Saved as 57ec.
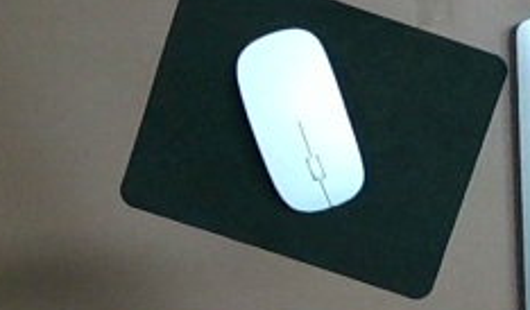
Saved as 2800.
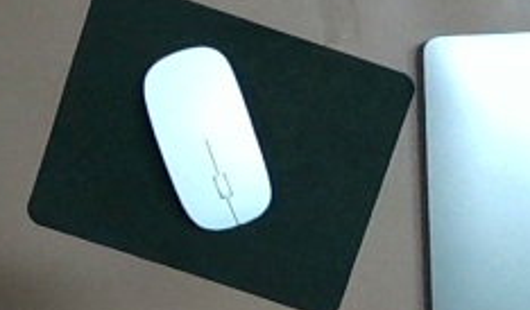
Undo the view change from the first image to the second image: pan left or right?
Left
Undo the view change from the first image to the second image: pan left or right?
Left
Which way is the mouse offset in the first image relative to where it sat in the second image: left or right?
Right
